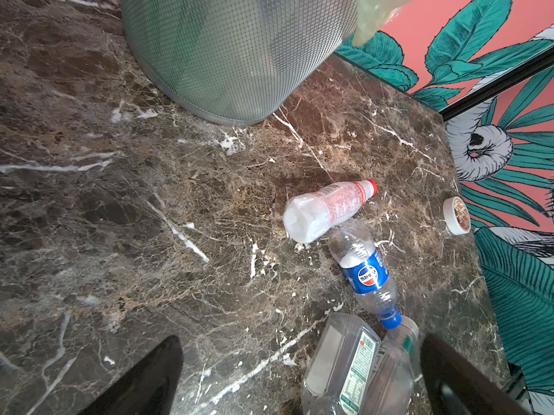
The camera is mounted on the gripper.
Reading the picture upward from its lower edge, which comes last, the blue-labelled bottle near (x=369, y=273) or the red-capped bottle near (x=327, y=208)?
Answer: the red-capped bottle
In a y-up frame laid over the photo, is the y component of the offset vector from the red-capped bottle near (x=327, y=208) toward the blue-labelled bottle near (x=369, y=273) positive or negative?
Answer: negative
